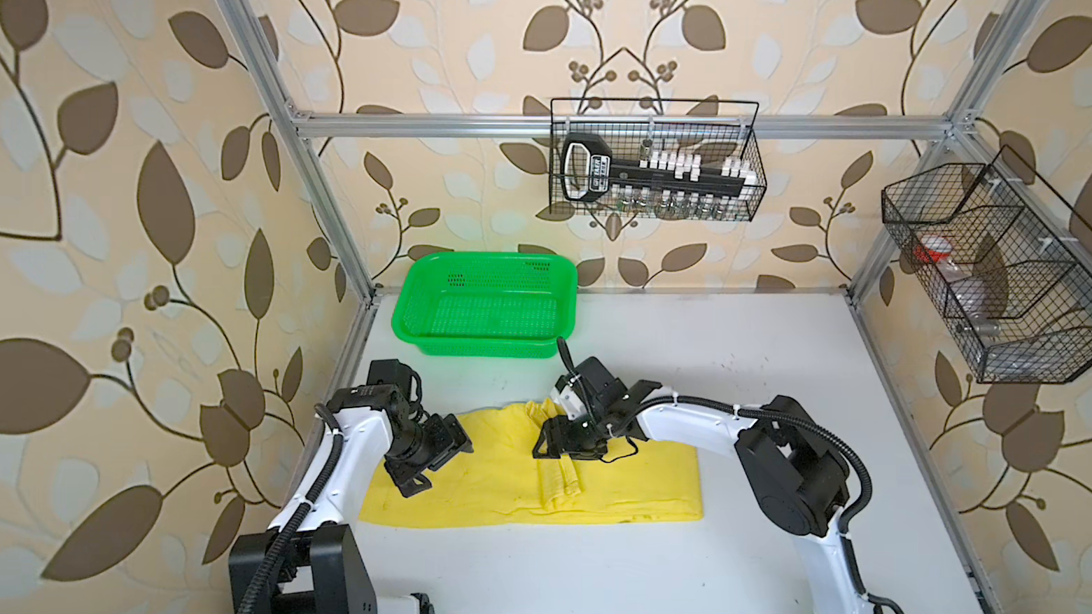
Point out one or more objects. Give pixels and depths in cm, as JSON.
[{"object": "green plastic basket", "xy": [453, 303], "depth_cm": 120.5}]
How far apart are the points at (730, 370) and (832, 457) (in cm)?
52.9
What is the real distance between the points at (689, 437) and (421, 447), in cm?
37.2
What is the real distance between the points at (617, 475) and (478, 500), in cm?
24.9
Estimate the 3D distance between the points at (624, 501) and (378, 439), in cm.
46.7
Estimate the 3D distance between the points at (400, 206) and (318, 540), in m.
0.818
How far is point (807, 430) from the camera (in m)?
0.570
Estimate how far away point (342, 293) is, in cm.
119.2
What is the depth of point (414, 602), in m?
0.658
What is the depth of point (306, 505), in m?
0.453
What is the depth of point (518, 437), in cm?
97.1
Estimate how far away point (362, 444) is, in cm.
54.5
